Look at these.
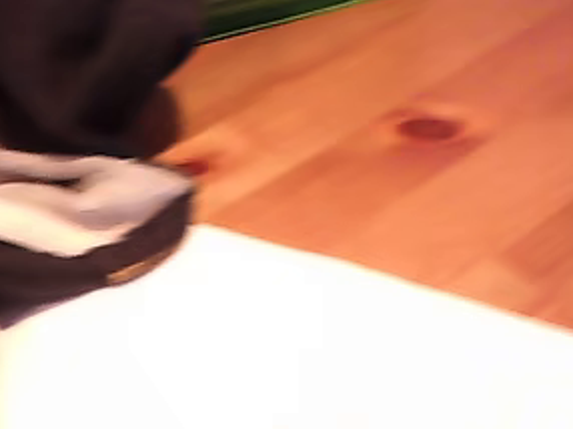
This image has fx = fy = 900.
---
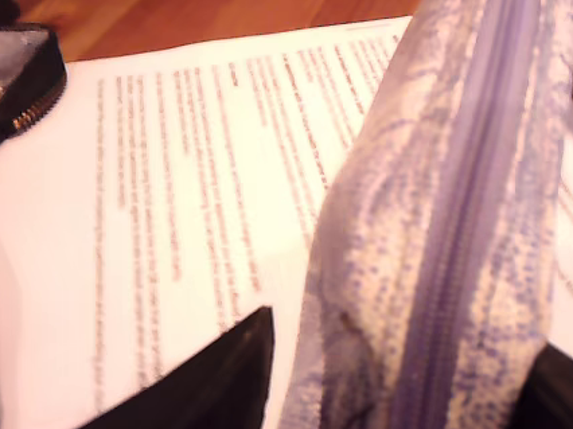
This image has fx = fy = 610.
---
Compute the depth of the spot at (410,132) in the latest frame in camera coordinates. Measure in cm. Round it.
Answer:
11cm from the camera.
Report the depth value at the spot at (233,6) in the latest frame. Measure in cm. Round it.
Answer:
About 32cm.
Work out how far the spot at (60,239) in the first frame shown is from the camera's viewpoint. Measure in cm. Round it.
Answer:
I'd say 34cm.
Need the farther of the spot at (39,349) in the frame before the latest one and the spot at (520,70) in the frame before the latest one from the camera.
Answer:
Looks like the spot at (520,70) in the frame before the latest one.
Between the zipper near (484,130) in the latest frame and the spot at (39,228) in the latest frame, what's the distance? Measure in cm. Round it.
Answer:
Around 18cm.
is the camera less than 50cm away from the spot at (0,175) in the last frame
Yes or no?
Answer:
Yes.
